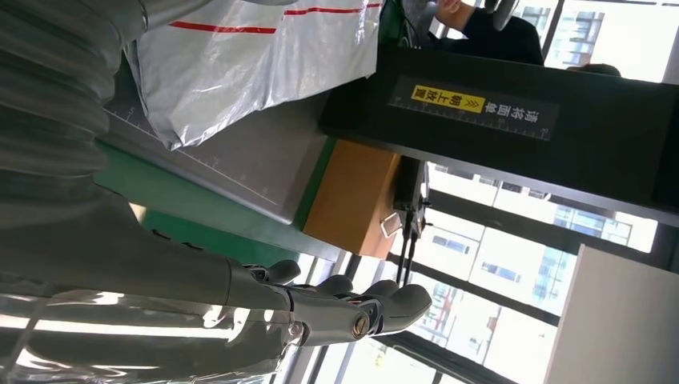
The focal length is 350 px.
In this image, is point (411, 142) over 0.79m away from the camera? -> Nope
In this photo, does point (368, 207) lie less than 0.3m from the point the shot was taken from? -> Nope
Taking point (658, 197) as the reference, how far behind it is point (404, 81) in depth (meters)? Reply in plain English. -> Around 0.131m deeper.
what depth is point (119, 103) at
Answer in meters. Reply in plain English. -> Depth: 0.231m.
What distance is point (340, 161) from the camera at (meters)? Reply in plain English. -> It's about 0.638m away.
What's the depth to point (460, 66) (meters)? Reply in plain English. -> It's about 0.474m away.
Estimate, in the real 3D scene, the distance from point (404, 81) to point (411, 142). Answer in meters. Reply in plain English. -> My estimate is 0.095m.
